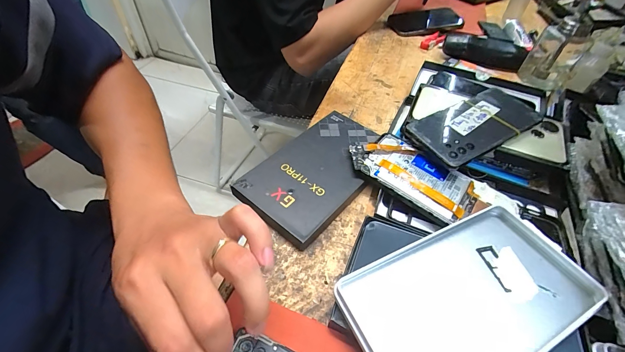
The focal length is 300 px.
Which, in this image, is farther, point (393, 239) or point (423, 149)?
point (423, 149)

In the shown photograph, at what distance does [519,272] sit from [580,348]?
0.057m

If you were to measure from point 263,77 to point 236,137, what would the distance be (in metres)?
0.605

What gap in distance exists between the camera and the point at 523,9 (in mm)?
614

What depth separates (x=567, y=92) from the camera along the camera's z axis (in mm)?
404

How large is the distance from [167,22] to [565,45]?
162.7 cm

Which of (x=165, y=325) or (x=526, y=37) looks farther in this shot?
(x=526, y=37)

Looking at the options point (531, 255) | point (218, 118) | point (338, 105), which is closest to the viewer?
point (531, 255)

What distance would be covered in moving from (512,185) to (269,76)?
1.790 ft

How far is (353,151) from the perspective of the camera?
1.043 ft

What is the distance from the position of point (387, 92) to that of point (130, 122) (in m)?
0.332

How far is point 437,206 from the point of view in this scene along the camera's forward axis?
0.283m

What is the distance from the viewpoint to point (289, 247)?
270 millimetres

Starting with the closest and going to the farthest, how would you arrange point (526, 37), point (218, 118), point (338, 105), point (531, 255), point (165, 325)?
point (165, 325) → point (531, 255) → point (338, 105) → point (526, 37) → point (218, 118)

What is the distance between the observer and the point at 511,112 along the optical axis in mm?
343

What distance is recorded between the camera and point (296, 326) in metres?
0.223

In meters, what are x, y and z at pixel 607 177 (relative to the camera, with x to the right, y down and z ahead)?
(0.254, 0.001, 0.255)

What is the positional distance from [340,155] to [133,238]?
8.22 inches

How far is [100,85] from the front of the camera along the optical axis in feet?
1.001

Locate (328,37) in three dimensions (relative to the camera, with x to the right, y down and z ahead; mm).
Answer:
(29, -252, 538)

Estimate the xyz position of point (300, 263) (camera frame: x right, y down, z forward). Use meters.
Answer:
(-0.011, 0.077, 0.261)

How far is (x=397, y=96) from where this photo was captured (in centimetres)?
43.4

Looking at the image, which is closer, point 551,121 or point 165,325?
point 165,325
